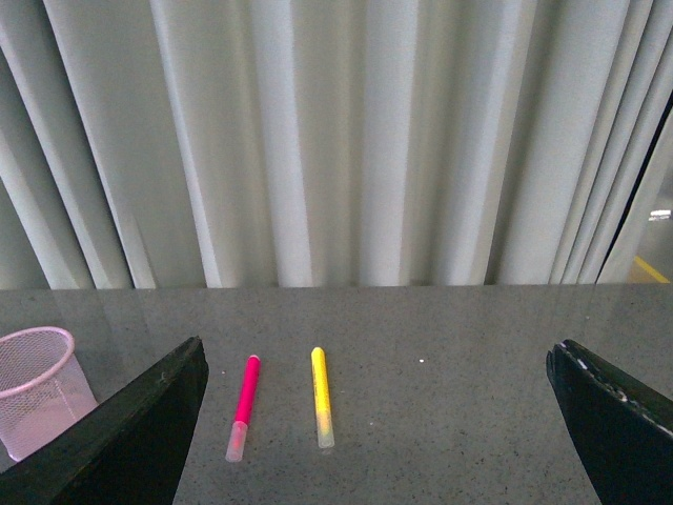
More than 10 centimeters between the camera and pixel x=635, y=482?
No.

